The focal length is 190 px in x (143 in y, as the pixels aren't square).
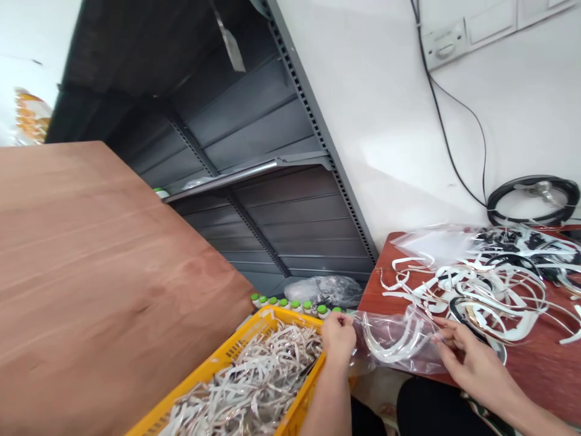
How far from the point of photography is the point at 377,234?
84.5cm

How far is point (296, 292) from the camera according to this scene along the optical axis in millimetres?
1115

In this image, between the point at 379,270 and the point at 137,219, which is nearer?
the point at 379,270

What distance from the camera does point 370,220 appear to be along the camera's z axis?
0.81m

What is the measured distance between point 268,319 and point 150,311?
48.2 cm

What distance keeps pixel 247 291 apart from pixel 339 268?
22.40 inches

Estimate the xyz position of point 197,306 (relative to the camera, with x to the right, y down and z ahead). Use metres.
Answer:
(-0.441, 0.572, 1.049)

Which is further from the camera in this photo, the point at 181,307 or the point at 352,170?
the point at 181,307

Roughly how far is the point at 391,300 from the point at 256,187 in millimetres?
929

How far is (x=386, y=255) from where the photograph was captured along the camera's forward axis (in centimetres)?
62.7

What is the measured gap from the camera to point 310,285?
3.807 feet

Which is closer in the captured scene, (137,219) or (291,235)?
(137,219)

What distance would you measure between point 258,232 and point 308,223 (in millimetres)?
434

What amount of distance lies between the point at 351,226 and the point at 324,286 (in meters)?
0.54

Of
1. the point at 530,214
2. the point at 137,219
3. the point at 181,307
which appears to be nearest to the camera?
the point at 530,214

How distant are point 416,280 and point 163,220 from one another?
1.04 meters

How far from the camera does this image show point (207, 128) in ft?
3.21

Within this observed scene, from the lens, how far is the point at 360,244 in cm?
87.9

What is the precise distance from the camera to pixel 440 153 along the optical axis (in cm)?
52.5

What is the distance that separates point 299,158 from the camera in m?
0.59

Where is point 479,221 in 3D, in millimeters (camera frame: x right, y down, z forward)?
(667, 19, 560)

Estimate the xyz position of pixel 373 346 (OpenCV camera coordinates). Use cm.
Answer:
(15.7, 32.7, 34.1)

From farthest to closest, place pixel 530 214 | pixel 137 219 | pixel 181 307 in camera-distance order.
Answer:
pixel 181 307, pixel 137 219, pixel 530 214
